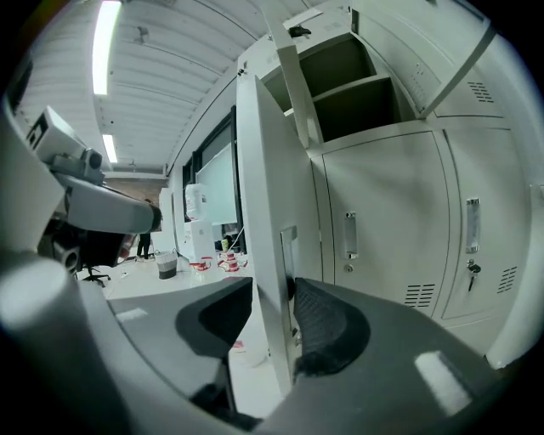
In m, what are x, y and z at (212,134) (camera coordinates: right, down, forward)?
(-1.236, -1.630, 2.187)

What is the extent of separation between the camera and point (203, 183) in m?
2.508

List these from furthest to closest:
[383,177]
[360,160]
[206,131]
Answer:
[206,131]
[360,160]
[383,177]

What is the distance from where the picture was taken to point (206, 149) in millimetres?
2555

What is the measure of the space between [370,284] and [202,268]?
962mm

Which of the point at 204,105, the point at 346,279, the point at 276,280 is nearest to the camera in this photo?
the point at 276,280

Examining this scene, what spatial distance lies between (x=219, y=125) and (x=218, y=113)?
256mm

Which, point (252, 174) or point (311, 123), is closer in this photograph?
point (252, 174)

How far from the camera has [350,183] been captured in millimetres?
252

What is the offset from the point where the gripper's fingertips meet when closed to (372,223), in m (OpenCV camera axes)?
(0.211, -0.036, 0.123)

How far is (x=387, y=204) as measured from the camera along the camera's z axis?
0.210 metres

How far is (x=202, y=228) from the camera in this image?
4.687ft

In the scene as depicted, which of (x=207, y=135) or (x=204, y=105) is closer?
(x=204, y=105)

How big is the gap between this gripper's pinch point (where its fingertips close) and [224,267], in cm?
85.7

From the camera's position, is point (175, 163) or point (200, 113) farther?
point (175, 163)

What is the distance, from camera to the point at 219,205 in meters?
2.083

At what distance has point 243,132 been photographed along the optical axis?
0.316ft

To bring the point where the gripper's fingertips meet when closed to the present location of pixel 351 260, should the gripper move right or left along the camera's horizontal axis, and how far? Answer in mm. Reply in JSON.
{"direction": "right", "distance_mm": 182}

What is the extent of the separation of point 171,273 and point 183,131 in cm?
290.6

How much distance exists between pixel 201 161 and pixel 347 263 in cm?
339.6

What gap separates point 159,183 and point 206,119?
10.188 feet

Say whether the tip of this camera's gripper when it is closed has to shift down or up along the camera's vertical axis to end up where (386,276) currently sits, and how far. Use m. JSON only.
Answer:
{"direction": "down", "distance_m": 0.078}

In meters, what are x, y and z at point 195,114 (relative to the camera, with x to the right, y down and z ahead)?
(-1.506, -1.928, 1.829)

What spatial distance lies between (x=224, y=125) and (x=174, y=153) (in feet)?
6.581

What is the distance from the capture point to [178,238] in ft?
10.012

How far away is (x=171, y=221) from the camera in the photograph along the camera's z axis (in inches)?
120.92

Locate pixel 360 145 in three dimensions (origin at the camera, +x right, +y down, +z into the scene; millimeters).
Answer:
(187, -152, 228)
